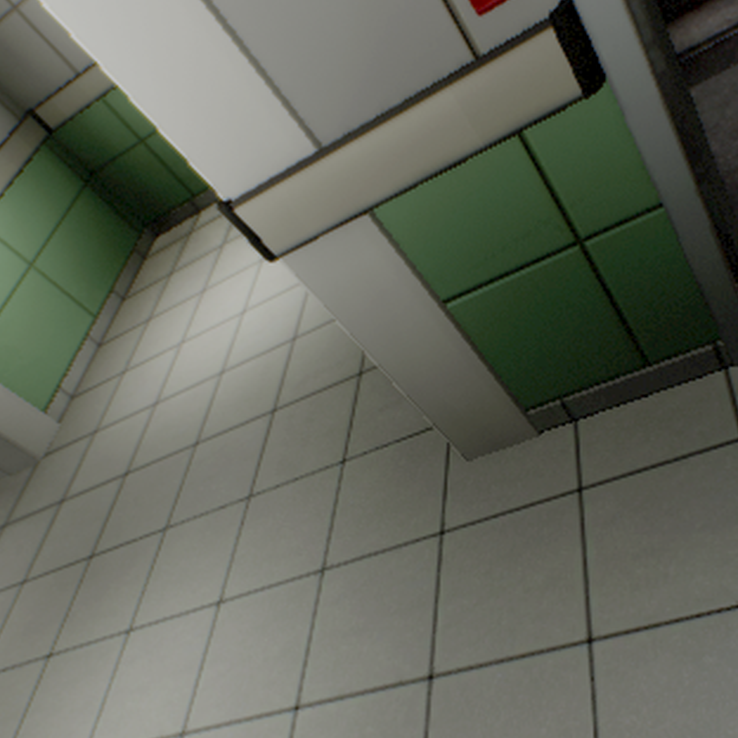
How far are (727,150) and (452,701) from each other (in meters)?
2.29

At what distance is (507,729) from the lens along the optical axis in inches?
72.1

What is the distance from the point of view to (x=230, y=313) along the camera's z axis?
15.5 feet

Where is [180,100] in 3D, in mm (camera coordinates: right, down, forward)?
(-393, -581, 1873)

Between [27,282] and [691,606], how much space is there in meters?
4.88

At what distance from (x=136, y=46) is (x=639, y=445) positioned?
1611mm

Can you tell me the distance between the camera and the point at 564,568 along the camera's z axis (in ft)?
6.73

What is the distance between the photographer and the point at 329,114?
73.3 inches

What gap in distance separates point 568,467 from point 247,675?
1.30 meters

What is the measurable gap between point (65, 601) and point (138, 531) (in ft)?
1.48

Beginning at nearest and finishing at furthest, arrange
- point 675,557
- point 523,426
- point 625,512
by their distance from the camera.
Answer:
1. point 675,557
2. point 625,512
3. point 523,426

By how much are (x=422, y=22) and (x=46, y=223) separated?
4.69 meters

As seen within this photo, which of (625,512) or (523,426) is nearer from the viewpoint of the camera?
(625,512)

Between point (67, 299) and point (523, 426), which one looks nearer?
point (523, 426)

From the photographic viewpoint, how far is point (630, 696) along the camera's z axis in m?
1.68

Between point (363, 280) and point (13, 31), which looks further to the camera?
point (13, 31)

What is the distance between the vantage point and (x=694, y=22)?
3.29m

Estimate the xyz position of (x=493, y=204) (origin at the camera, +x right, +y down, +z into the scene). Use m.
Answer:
(0.33, -0.41, 1.94)

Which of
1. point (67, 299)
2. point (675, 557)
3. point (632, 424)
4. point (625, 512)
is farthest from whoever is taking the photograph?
point (67, 299)

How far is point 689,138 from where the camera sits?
72.7 inches

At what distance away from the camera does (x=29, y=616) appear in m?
3.78

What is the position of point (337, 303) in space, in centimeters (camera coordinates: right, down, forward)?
(-7, -17, 221)

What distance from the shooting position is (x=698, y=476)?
6.45 feet
